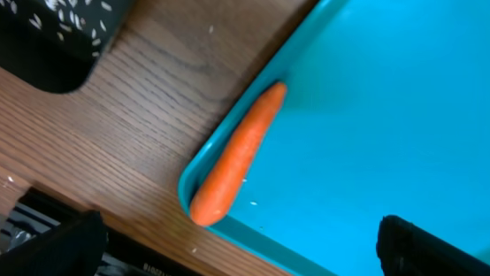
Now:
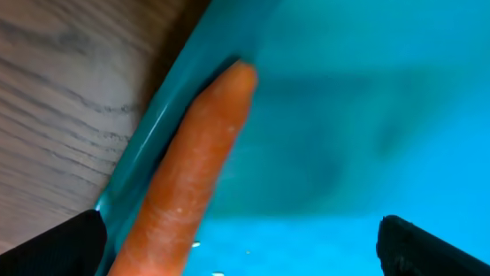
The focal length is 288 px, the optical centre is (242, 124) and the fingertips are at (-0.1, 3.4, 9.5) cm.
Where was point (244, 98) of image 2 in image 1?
[280, 97]
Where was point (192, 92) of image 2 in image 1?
[258, 93]
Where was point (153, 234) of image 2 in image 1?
[233, 160]
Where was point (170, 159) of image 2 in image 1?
[244, 122]
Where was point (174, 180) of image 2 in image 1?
[246, 132]
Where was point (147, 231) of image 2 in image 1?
[229, 158]
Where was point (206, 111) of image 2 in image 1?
[264, 102]
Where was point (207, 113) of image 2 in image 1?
[264, 102]
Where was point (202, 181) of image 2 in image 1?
[259, 134]
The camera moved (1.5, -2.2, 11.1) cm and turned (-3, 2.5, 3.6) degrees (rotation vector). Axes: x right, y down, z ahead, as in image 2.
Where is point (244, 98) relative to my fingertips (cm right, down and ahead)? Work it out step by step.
Same point in image 1: (280, 97)
Lens distortion: small
Without the rotation = (280, 97) rotated by (3, -2.5, -3.6) degrees = (265, 80)
Parallax in x = 265 - 244 = 21 px
Pixels from centre = 265 - 242 = 23 px
Depth = (focal length * move right - pixels from centre * move ahead) / parallax = (288 * 1.5 - 23 * 11.1) / 21 = (432 - 255.3) / 21 = 176.7 / 21 = 8.4 cm
Right of the camera = (x - centre x) * depth / focal length = (244 - 242) * 8.4 / 288 = 0.1 cm
Down from the camera = (y - centre y) * depth / focal length = (98 - 124) * 8.4 / 288 = -0.8 cm
From the fingertips = (right, down, depth) - fingertips = (0.1, -0.8, 8.4) - (-0.1, 3.4, 9.5) = (0.2, -4.2, -1.1) cm
Between the fingers? no
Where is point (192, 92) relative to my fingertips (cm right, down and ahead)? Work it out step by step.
Same point in image 1: (258, 93)
Lens distortion: small
Without the rotation = (258, 93) rotated by (3, -2.5, -3.6) degrees = (243, 77)
Parallax in x = 243 - 192 = 51 px
Pixels from centre = 243 - 242 = 1 px
Depth = (focal length * move right - pixels from centre * move ahead) / parallax = (288 * 1.5 - 1 * 11.1) / 51 = (432 - 11.1) / 51 = 420.9 / 51 = 8.3 cm
Right of the camera = (x - centre x) * depth / focal length = (192 - 242) * 8.3 / 288 = -1.4 cm
Down from the camera = (y - centre y) * depth / focal length = (92 - 124) * 8.3 / 288 = -0.9 cm
From the fingertips = (right, down, depth) - fingertips = (-1.4, -0.9, 8.3) - (-0.1, 3.4, 9.5) = (-1.3, -4.3, -1.2) cm
Between the fingers? no
